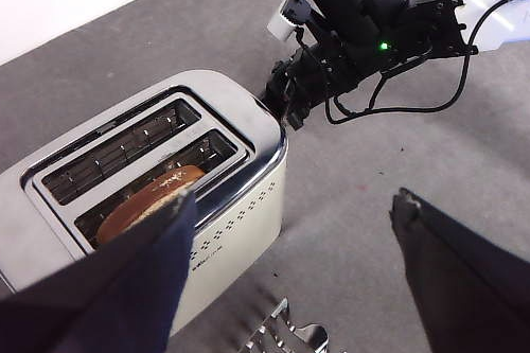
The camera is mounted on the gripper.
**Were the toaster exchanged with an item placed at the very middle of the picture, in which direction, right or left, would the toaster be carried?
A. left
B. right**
B. right

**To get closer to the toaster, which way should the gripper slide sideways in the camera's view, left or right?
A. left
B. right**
A. left

